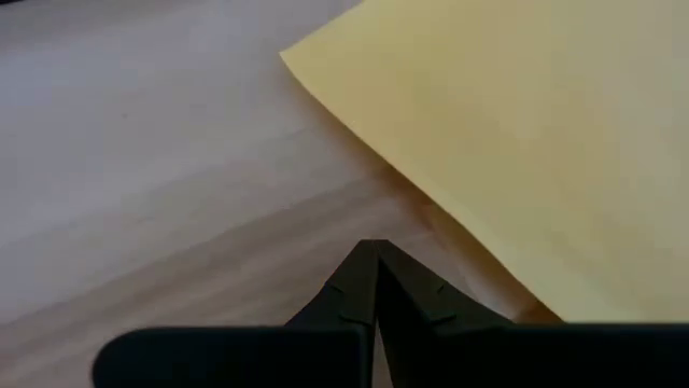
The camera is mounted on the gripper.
[request] Distance, pixel 187,184 to pixel 71,255?
A. 7.4 cm B. 4.1 cm
[reply] B
[request] Guess how far pixel 93,330 is from the lens.
A. 10.3 cm B. 5.3 cm
[reply] A
[request] How much extra distance from the camera does pixel 670,163 have compared with pixel 71,255?
A. 10.9 cm B. 3.1 cm C. 5.8 cm
[reply] B
[request] camera to pixel 646,116 distance pls
A. 71.4 cm B. 6.8 cm C. 32.5 cm D. 14.8 cm
[reply] D
[request] Camera distance of pixel 187,184?
A. 19.8 cm B. 32.1 cm C. 7.5 cm D. 12.2 cm
[reply] D
